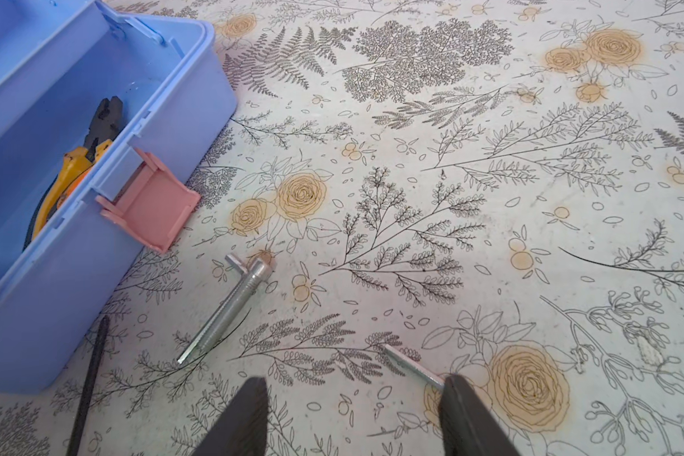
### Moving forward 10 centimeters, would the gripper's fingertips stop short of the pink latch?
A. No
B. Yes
B

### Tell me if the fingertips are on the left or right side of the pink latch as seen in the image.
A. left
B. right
B

